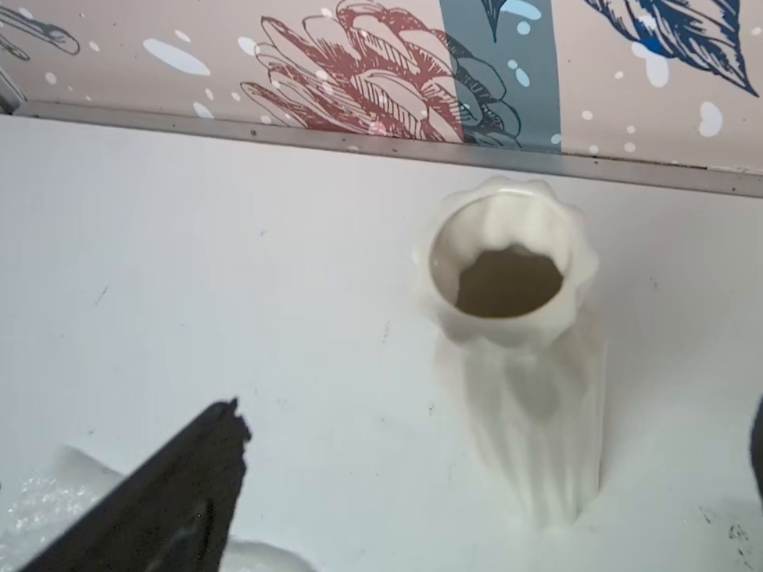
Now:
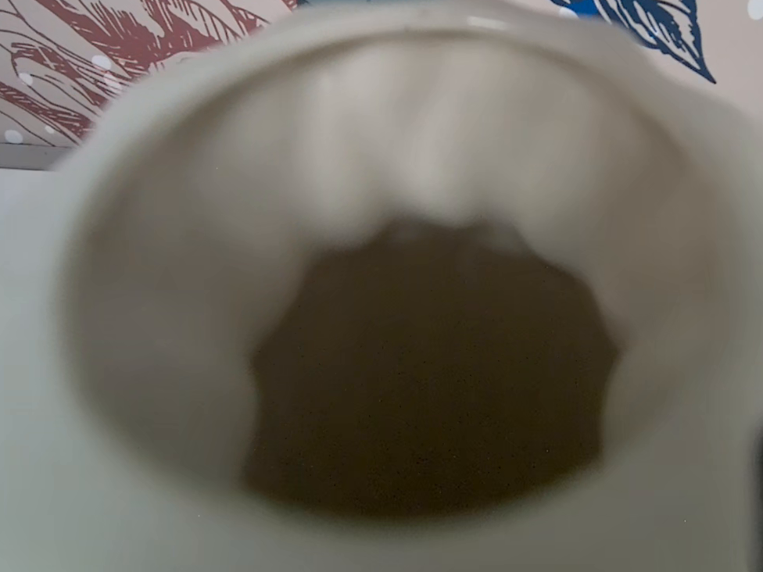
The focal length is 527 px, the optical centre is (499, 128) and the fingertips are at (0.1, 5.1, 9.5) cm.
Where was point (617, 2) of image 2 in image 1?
[677, 39]
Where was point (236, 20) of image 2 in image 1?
[407, 50]
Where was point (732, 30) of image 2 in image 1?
out of view
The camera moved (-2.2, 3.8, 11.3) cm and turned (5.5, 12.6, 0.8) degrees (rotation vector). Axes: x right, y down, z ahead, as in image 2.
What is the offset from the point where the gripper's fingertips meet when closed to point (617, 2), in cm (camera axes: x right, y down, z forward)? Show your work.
Match in image 1: (677, 39)
Lens distortion: small
With the camera's turn undone = (677, 39) rotated by (-5.5, -12.6, -0.8) degrees = (553, 92)
Disparity in y = 92 − 2 = 90 px
Pixels from centre = 92 − 128 = -36 px
Depth = (focal length × move down − pixels from centre × move ahead) ÷ disparity = (527 × 3.8 − (-36) × 11.3) ÷ 90 = (2002.6 − (-406.8)) ÷ 90 = 2409.4 ÷ 90 = 26.8 cm
Right of the camera ≈ 6.0 cm
Down from the camera ≈ -6.0 cm
From the fingertips = (right, down, depth) − fingertips = (6.0, -6.0, 26.8) − (0.1, 5.1, 9.5) = (5.9, -11.1, 17.3) cm
Between the fingers? no
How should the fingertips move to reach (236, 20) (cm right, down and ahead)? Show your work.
Match in image 1: (407, 50)
Lens distortion: small
With the camera's turn undone = (407, 50) rotated by (-5.5, -12.6, -0.8) degrees = (281, 100)
Disparity in y = 100 − 20 = 80 px
Pixels from centre = 100 − 128 = -28 px
Depth = (focal length × move down − pixels from centre × move ahead) ÷ disparity = (527 × 3.8 − (-28) × 11.3) ÷ 80 = (2002.6 − (-316.4)) ÷ 80 = 2319 ÷ 80 = 29.0 cm
Right of the camera ≈ -14.5 cm
Down from the camera ≈ -5.5 cm
From the fingertips = (right, down, depth) − fingertips = (-14.5, -5.5, 29.0) − (0.1, 5.1, 9.5) = (-14.6, -10.6, 19.5) cm
Between the fingers? no
